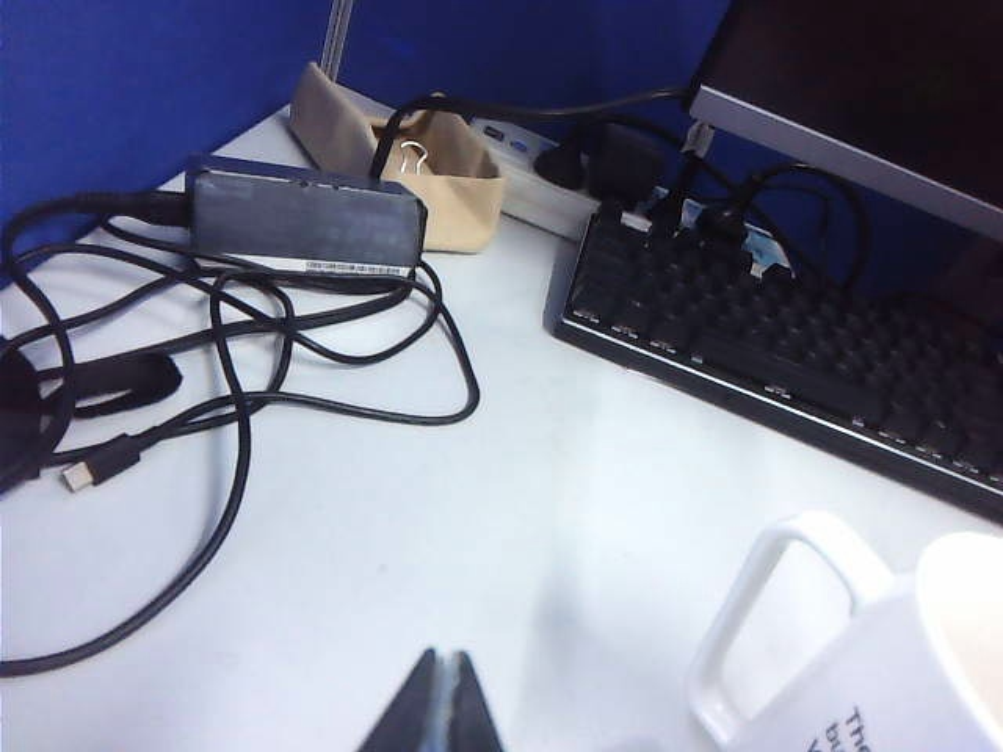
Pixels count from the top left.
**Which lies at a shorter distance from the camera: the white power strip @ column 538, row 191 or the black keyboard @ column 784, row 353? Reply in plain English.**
Closer: the black keyboard

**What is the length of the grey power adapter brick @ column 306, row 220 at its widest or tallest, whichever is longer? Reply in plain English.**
I make the grey power adapter brick @ column 306, row 220 about 11.1cm.

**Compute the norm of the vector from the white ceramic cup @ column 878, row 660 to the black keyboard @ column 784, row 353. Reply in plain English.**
29.4cm or so.

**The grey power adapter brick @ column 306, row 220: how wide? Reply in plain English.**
Roughly 4.8cm.

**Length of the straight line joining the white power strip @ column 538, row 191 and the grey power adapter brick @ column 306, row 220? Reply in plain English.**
I'd say 20.2cm.

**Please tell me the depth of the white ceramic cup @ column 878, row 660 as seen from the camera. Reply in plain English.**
The white ceramic cup @ column 878, row 660 sits about 15.0cm away.

